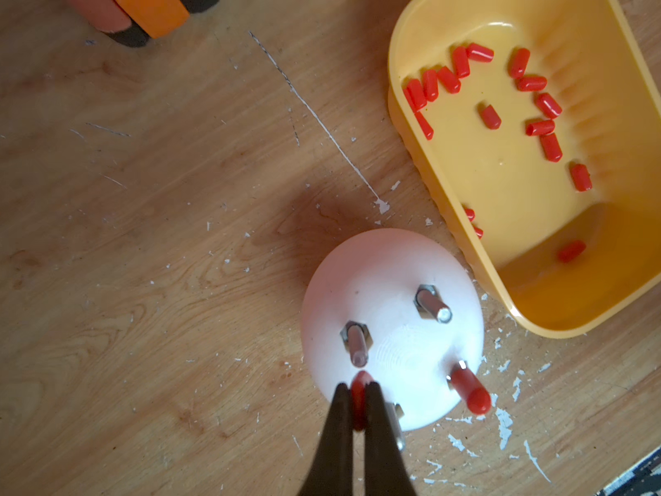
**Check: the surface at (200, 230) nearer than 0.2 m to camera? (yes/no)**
No

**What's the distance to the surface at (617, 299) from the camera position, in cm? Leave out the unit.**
18.3

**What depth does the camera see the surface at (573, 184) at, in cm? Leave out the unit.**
23.6

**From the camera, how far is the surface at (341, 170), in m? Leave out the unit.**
0.240

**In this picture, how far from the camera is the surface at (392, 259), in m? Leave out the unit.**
0.155

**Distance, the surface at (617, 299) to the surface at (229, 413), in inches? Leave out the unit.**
12.6

